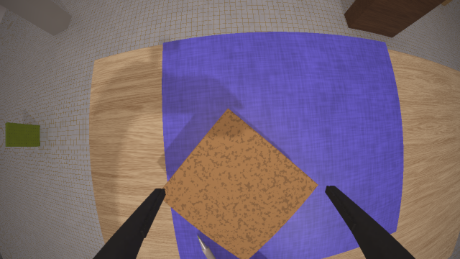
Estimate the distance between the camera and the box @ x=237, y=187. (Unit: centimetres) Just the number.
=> 19.5
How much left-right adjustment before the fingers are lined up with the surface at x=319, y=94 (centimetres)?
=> 12.2 to the right
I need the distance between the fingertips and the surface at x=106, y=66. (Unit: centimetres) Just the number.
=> 32.3
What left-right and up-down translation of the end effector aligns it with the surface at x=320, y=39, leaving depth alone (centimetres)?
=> 13.6 to the right and 13.0 up
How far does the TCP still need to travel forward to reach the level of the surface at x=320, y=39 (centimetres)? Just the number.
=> 20.5
